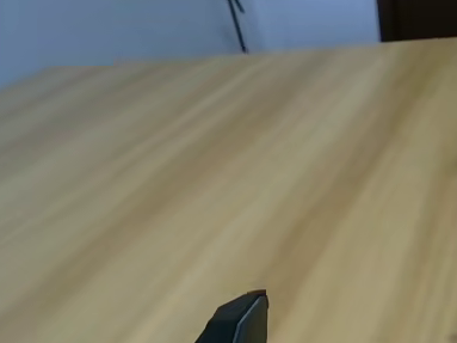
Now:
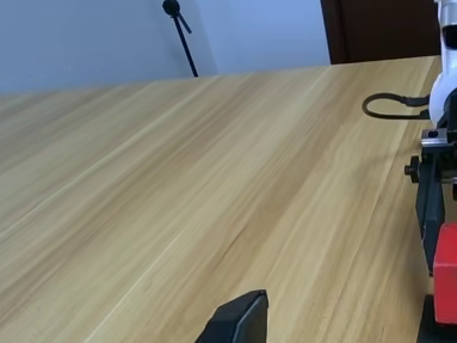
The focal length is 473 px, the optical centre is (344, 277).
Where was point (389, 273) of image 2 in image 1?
out of view
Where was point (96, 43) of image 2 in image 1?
[152, 20]
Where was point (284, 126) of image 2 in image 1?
[355, 100]
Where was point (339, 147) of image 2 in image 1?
[416, 122]
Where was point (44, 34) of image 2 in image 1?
[104, 9]
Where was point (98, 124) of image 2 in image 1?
[162, 96]
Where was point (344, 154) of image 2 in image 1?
[422, 129]
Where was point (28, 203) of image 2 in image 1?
[98, 170]
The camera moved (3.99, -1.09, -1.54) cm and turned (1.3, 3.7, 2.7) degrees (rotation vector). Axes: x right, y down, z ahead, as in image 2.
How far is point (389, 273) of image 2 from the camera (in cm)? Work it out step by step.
In image 1: out of view, so can't triangulate
Depth ≈ 32.9 cm
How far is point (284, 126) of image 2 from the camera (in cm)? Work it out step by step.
In image 1: (355, 100)
Lens distortion: small
Corrected for the turn = (355, 100) rotated by (-1.3, -3.7, -2.7) degrees = (316, 112)
Disparity in x = 316 - 284 = 32 px
Pixels from centre = 316 - 344 = -28 px
Depth = (focal length × move right - pixels from centre × move ahead) / disparity = (473 × 3.99 - (-28) × (-1.54)) / 32 = (1887.27 - 43.12) / 32 = 1844.15 / 32 = 57.6 cm
